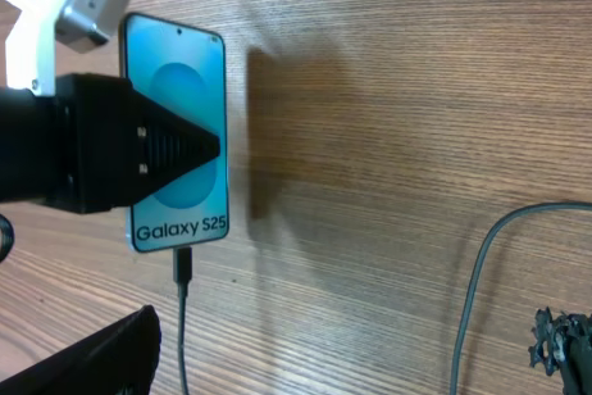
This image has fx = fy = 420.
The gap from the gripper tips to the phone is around 9.0 in.
